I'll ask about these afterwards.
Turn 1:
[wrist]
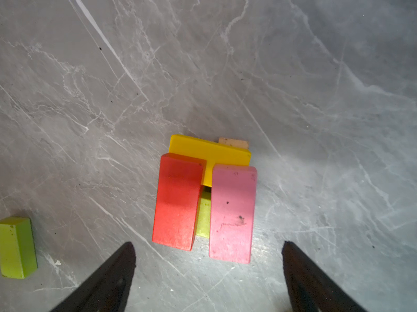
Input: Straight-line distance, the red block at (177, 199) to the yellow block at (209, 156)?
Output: roughly 3.6 centimetres
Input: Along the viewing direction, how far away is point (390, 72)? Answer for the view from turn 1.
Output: roughly 12.9 centimetres
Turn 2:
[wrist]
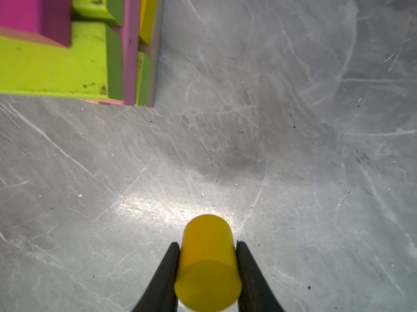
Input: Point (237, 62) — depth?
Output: roughly 13.2 centimetres
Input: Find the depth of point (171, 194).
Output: roughly 15.3 centimetres
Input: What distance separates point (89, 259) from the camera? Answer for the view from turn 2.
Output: roughly 16.7 centimetres
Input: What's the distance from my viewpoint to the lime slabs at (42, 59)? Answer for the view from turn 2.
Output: roughly 7.8 centimetres
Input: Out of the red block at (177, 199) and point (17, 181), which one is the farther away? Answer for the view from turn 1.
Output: point (17, 181)
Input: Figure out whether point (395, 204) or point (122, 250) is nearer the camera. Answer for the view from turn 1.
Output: point (122, 250)
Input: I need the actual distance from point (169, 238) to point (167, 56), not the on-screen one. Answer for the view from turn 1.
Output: roughly 13.9 centimetres
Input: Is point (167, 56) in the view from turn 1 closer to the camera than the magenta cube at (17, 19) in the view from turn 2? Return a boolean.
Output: false
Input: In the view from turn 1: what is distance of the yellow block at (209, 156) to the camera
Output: roughly 12.8 centimetres
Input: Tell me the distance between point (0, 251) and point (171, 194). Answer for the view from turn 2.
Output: roughly 17.3 centimetres
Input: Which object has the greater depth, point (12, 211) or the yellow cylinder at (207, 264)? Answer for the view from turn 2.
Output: point (12, 211)
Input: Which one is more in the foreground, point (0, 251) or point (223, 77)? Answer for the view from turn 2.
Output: point (223, 77)
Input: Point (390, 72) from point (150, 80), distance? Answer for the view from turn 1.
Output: roughly 18.9 centimetres
